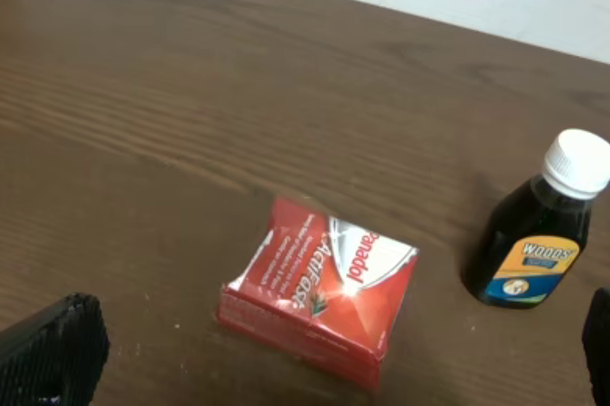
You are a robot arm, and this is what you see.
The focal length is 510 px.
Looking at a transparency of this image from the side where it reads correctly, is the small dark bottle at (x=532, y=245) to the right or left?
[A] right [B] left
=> A
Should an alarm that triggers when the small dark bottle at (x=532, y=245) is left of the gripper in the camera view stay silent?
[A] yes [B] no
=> A
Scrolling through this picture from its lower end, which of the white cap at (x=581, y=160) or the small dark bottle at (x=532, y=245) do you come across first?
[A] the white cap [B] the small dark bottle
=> B
